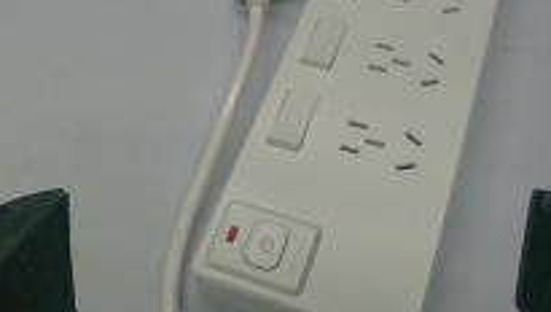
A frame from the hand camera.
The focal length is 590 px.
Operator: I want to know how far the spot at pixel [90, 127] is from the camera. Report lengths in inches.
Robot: Somewhere near 11.0 inches.
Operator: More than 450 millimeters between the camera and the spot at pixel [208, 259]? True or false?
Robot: false
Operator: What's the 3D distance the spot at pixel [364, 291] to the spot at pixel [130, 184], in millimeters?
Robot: 116 millimeters or so.
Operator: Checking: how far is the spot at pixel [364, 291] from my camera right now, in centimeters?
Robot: I'd say 21.2 centimeters.
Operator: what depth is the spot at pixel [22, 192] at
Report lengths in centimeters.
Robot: It's about 26.1 centimeters away.
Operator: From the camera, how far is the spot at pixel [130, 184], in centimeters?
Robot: 26.3 centimeters from the camera.
